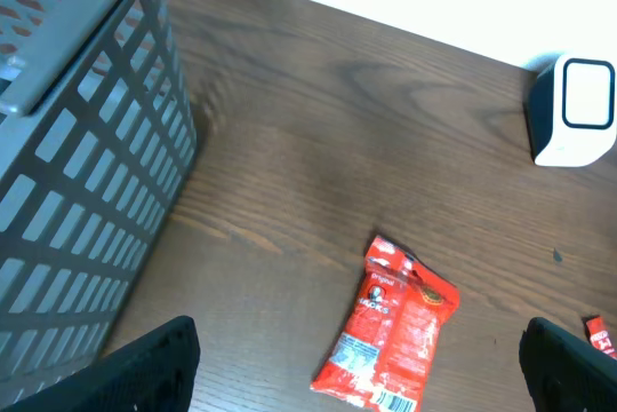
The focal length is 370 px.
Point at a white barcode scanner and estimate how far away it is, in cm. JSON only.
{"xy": [571, 102], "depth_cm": 44.6}
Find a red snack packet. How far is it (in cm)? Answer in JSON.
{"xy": [373, 373], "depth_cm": 35.9}
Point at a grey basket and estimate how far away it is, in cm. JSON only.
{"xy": [94, 135], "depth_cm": 20.1}
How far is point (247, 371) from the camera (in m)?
0.372
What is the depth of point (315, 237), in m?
0.423
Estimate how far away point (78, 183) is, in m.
0.202
